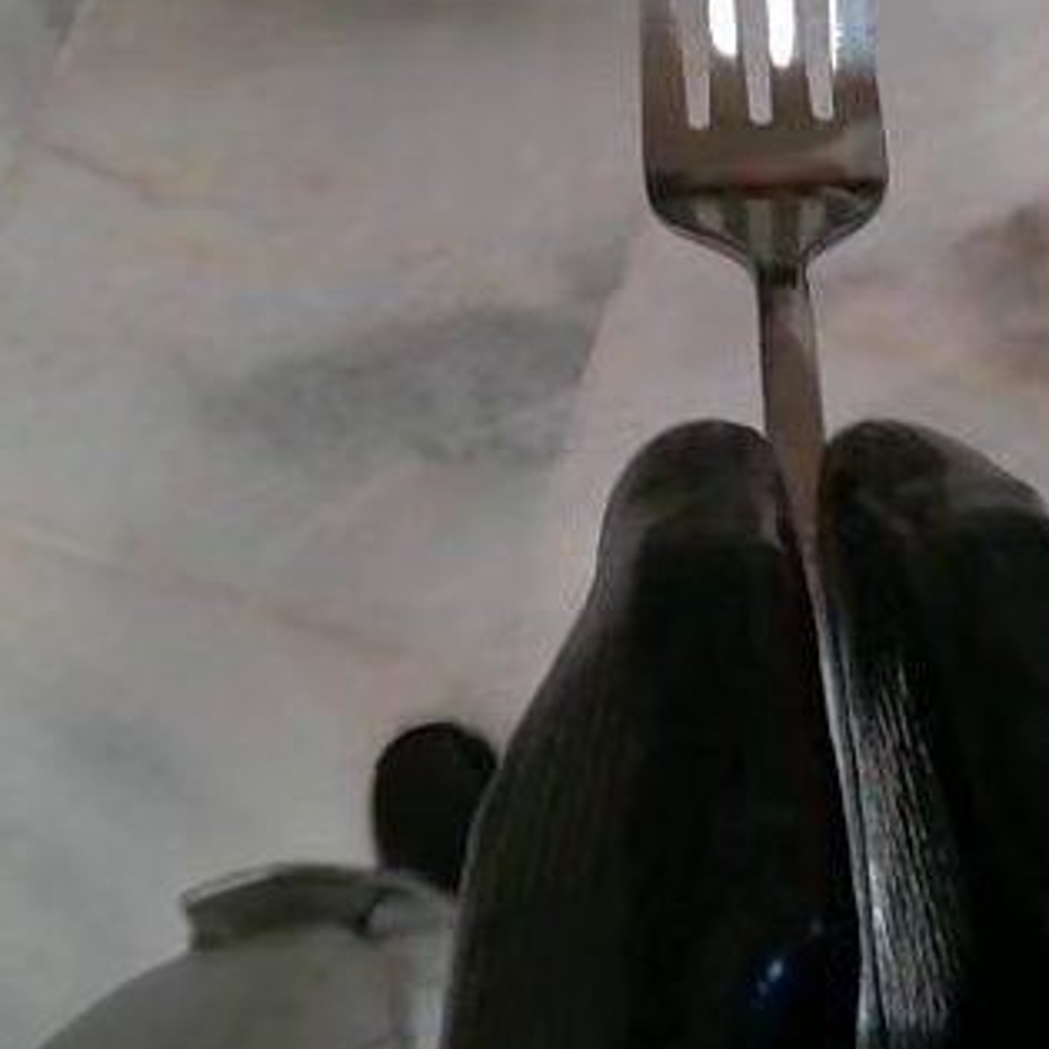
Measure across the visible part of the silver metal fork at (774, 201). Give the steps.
Real size ≈ 2.1 cm
Opposite edges: (656, 214), (885, 189)
Size in the image = √((885 − 656)² + (214 − 189)²) = 230 px
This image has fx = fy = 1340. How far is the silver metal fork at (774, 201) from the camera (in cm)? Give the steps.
Depth = focal length × real size ÷ size in the image = 1340 × 2.1 ÷ 230 = 12.2 cm
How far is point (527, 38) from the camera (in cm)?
68.0
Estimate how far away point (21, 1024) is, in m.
0.596
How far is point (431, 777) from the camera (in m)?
0.602
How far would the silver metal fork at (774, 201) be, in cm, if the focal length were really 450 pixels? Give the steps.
Depth = focal length × real size ÷ size in the image = 450 × 2.1 ÷ 230 = 4.1 cm
